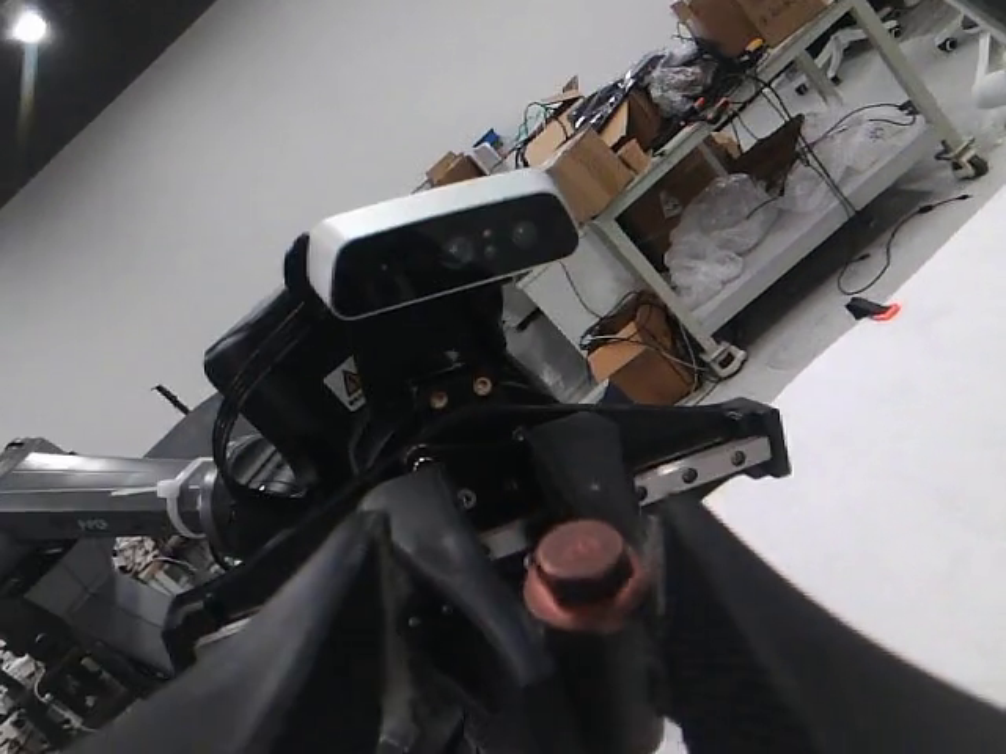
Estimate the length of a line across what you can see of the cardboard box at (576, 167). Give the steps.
Actual span ≈ 21.1 cm
Endpoints: (559, 148), (608, 201)
Apparent span = √((608 - 559)² + (201 - 148)²) = 72 px
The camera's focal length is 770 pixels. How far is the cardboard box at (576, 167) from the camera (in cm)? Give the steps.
Depth = focal length × actual span / apparent span = 770 × 21.1 / 72 = 225.7 cm
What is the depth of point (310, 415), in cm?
26.2
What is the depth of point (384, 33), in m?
3.496
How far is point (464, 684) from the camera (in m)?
0.152
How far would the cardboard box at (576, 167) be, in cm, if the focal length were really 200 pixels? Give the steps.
Depth = focal length × actual span / apparent span = 200 × 21.1 / 72 = 58.6 cm
